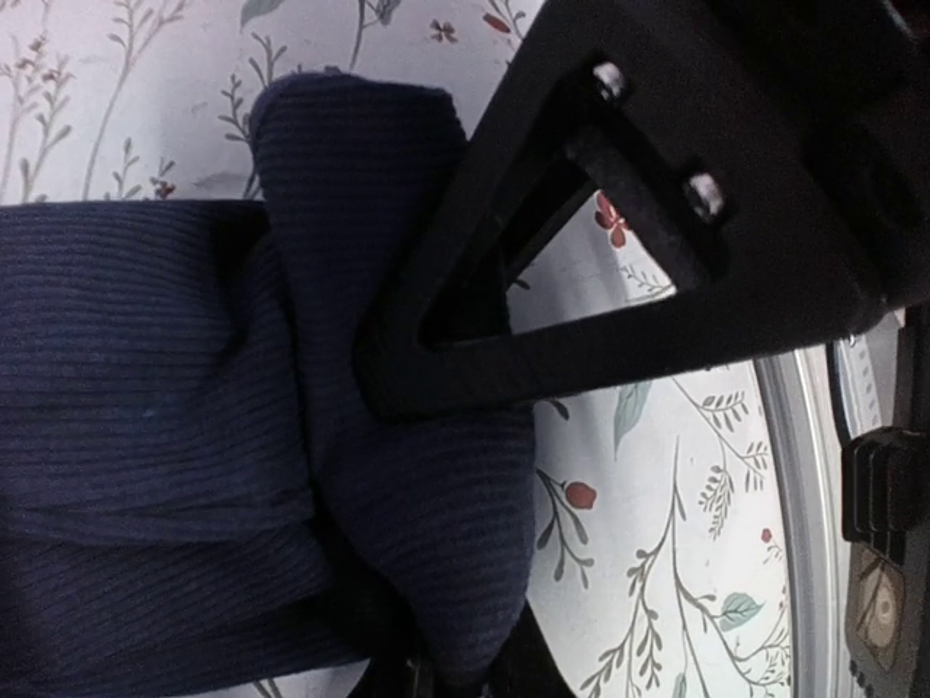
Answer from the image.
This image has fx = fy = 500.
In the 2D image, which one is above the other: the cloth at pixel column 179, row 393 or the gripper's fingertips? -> The cloth at pixel column 179, row 393.
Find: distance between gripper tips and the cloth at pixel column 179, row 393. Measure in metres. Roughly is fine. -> 0.07 m.
